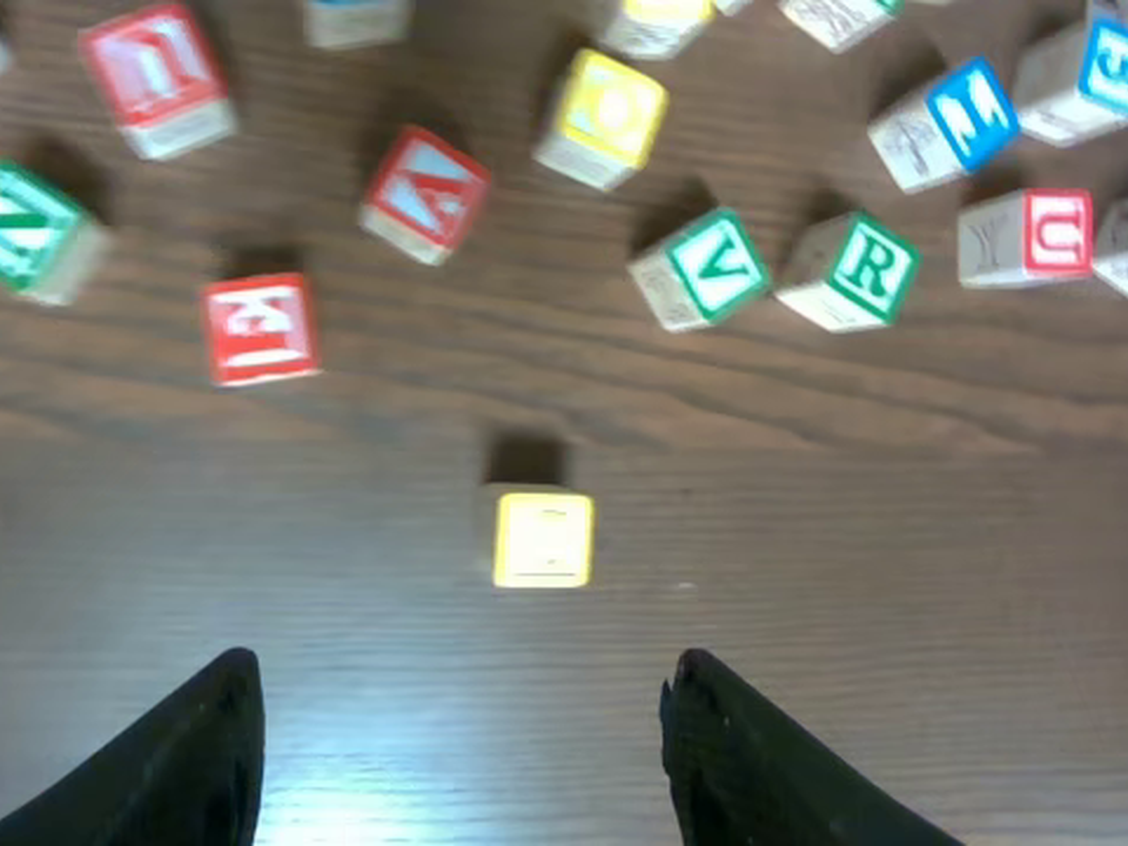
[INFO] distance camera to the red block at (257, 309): 22.8 cm.
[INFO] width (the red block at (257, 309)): 3.0 cm.
